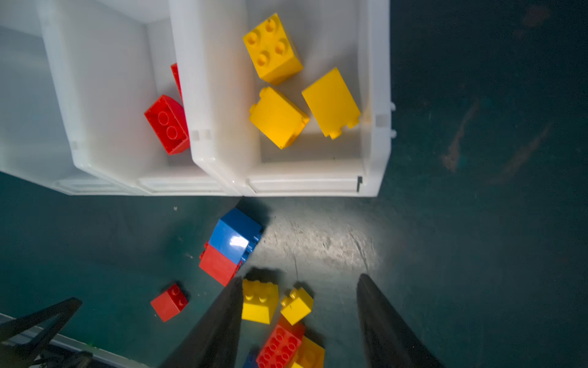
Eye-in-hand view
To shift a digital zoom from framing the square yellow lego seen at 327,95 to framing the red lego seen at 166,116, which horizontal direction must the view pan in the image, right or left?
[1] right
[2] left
2
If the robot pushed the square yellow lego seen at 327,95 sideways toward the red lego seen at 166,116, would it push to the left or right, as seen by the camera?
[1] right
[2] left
2
